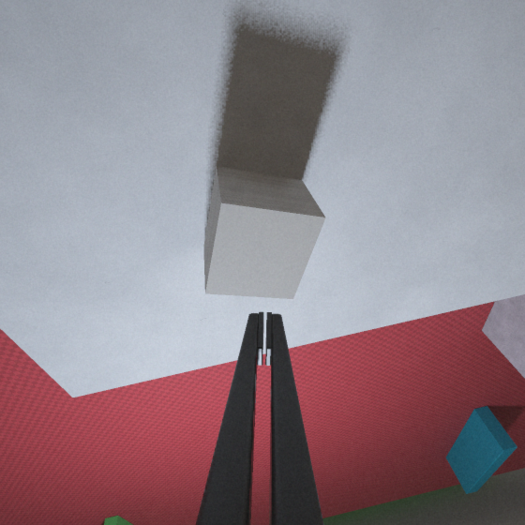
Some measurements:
Tell me whether the spot at pixel 520,90 or the block at 259,234 is closer to the end effector's fingertips. Answer: block at 259,234
From the tips of the fingers, how far forward along the approach axis is the spot at pixel 11,300 in mm? Digits only. Answer: 58
what sideways move puts the gripper in line with the spot at pixel 36,59 in mm? Answer: 106 to the left
